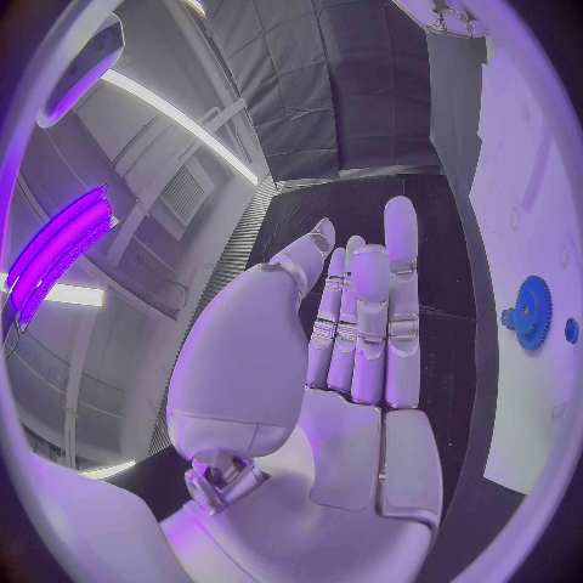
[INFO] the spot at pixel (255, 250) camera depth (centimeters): 116
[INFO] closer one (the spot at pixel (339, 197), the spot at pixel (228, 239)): spot at pixel (339, 197)
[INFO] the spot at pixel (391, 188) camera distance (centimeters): 97
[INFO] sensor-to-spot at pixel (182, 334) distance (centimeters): 123
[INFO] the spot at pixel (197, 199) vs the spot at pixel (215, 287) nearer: spot at pixel (215, 287)
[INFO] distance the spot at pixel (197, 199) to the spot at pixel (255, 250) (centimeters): 94
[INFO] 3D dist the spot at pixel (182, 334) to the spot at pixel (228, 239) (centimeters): 81
